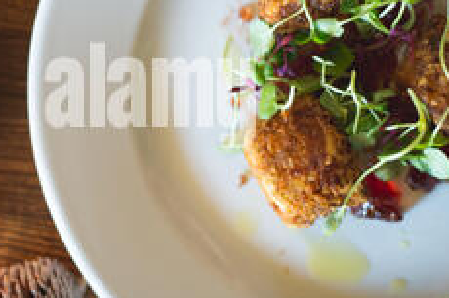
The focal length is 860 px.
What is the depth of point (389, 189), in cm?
39.4
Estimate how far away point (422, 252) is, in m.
0.395
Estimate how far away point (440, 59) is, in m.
0.363
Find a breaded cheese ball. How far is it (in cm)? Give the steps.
Position in the image: (301, 162)
Endpoints: (278, 113), (326, 215)
Apparent size = √((326 − 278)² + (215 − 113)²) = 113 px
Physical size ≈ 4.8 cm
Depth = focal length × physical size / apparent size = 860 × 4.8 / 113 = 36.5 cm
